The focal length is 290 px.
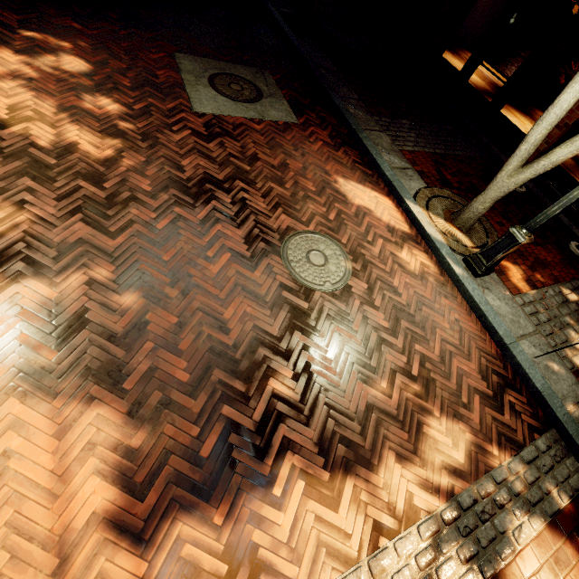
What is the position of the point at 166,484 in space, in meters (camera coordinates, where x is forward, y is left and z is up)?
(2.27, 0.96, -1.53)

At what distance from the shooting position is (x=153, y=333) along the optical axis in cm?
283

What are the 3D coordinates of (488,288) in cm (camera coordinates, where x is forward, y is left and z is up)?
(462, -318, 2)

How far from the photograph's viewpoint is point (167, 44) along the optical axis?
19.4 ft

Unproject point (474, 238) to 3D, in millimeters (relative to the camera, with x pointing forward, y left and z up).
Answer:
(5254, -3358, 928)

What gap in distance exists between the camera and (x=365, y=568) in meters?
2.36

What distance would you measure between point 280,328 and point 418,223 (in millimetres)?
3350

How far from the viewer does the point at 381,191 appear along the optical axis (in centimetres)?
543

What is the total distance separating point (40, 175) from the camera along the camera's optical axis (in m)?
3.39

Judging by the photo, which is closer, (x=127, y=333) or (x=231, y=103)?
(x=127, y=333)

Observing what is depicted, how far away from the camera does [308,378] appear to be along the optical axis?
3.07m

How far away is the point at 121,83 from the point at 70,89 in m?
0.79

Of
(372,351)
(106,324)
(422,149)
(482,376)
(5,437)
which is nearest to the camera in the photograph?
(5,437)

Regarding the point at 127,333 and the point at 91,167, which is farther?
the point at 91,167

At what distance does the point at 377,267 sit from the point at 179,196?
2956mm

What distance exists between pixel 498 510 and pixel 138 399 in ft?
12.0

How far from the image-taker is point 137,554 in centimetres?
202

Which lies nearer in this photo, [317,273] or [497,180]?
[317,273]

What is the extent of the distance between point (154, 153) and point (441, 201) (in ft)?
16.7

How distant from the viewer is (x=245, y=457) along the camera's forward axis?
2.52m

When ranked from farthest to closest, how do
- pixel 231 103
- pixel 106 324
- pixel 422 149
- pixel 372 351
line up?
pixel 422 149 → pixel 231 103 → pixel 372 351 → pixel 106 324

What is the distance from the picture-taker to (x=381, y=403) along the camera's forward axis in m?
3.17

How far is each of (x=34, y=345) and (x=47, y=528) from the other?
4.50ft
